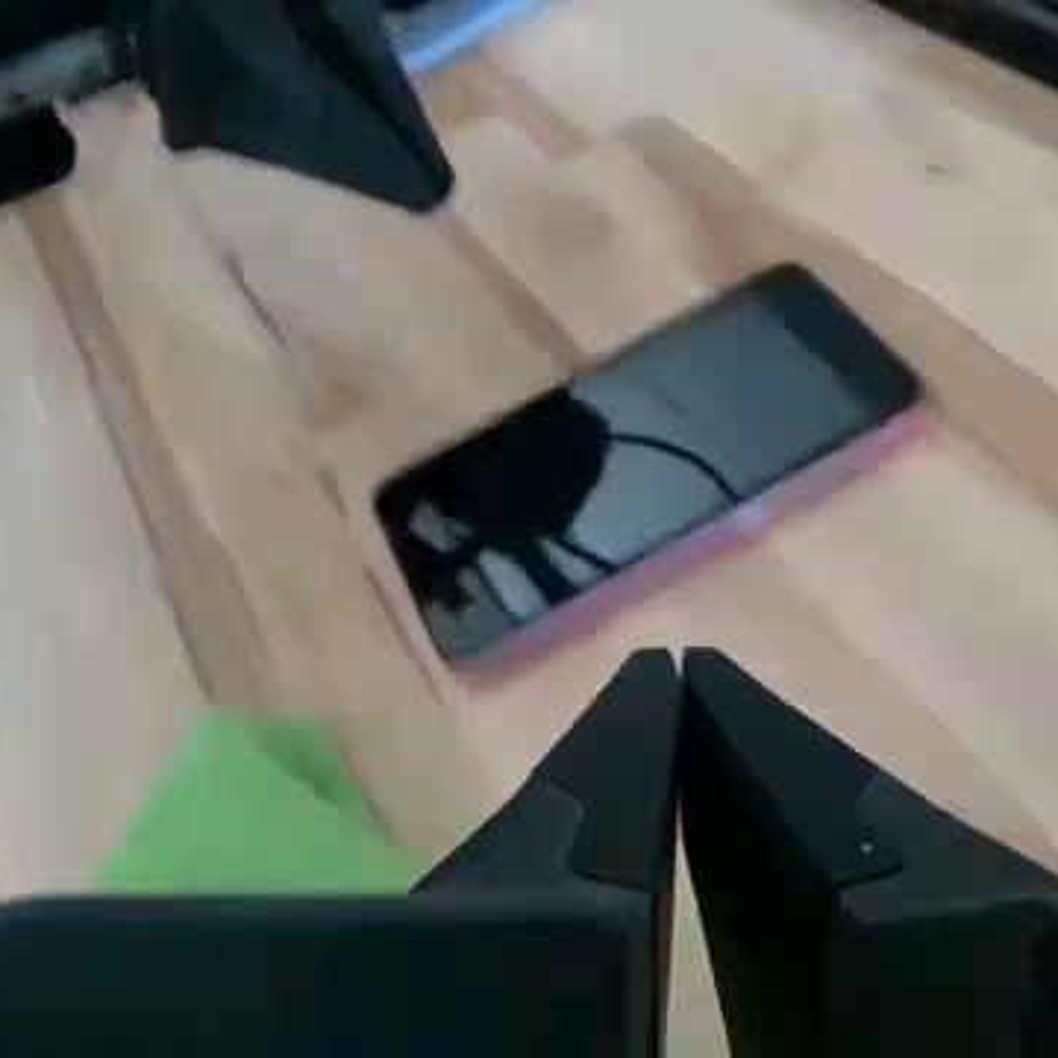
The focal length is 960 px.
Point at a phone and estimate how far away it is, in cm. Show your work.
Location: (756, 398)
Opposite edges: (413, 594), (875, 337)
Span in the image = √((875 - 413)² + (594 - 337)²) = 529 px
Actual span ≈ 15.2 cm
Distance from the camera = focal length · actual span / span in the image = 960 · 15.2 / 529 = 27.6 cm
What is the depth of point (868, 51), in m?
0.36
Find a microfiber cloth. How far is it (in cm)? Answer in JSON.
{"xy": [254, 824], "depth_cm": 21.2}
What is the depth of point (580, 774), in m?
0.07
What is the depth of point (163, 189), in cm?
42.4
